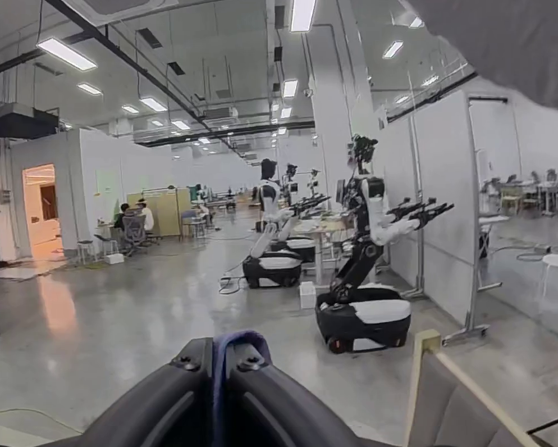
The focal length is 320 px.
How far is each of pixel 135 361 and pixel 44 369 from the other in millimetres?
758

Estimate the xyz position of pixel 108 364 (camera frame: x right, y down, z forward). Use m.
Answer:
(-1.279, 1.126, 2.091)

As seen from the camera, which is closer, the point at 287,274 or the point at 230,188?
the point at 287,274

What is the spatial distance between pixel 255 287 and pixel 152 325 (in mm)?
1444

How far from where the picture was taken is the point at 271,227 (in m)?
3.91

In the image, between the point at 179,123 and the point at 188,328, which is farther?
the point at 179,123

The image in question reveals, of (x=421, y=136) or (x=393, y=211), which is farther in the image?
(x=421, y=136)

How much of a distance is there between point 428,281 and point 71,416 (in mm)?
3109

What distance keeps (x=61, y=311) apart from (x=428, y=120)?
441.9 cm

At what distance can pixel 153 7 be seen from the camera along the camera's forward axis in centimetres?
266.3

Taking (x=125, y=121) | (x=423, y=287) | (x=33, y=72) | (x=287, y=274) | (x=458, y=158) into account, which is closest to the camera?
(x=458, y=158)

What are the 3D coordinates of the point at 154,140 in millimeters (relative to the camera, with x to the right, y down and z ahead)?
(-3002, -2042, 7217)

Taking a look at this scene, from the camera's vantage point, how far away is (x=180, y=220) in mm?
7035

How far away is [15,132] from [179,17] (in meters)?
4.52

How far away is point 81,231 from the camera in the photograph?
610.3 cm

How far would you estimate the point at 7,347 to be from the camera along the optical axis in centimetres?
209.0

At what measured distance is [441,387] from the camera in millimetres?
611

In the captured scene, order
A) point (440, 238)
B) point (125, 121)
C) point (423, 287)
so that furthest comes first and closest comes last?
point (125, 121), point (423, 287), point (440, 238)

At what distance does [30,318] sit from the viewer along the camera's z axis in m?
2.86

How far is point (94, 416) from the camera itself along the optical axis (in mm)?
1453

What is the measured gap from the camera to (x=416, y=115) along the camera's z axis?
9.008 ft

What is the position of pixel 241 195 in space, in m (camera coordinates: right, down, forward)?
(-0.855, -0.641, 7.320)

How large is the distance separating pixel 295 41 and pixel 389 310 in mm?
5758
